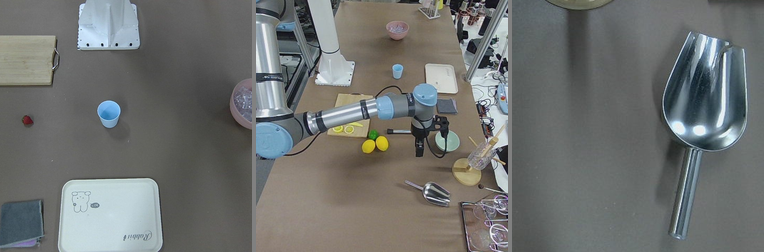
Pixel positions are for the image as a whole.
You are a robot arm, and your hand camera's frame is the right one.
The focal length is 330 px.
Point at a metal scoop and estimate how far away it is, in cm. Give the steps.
Position in the image: (705, 111)
Edges: (673, 135), (741, 135)
Apparent size = 741 − 673 = 68 px
Physical size ≈ 7.3 cm
Depth = focal length × physical size ÷ apparent size = 330 × 7.3 ÷ 68 = 35.4 cm
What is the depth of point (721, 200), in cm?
39.5
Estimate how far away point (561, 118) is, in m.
0.389
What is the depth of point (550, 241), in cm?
37.7
